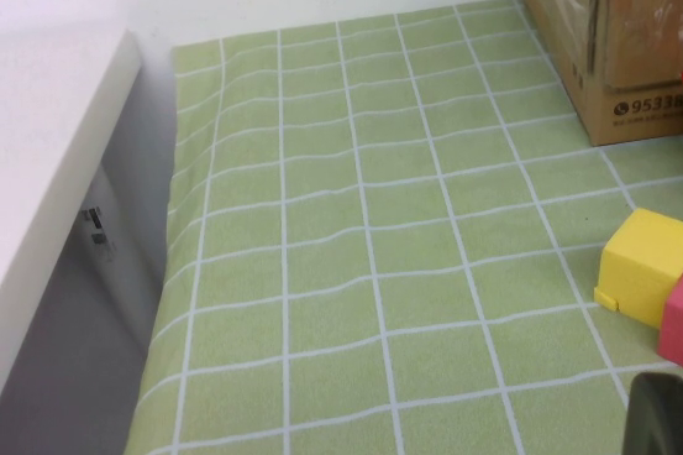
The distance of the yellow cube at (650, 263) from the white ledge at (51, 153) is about three hundred seventy-seven millimetres.
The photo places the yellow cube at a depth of three hundred thirty-four millimetres.
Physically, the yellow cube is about fifty-one millimetres in length.
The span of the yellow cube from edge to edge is thirty-five millimetres.
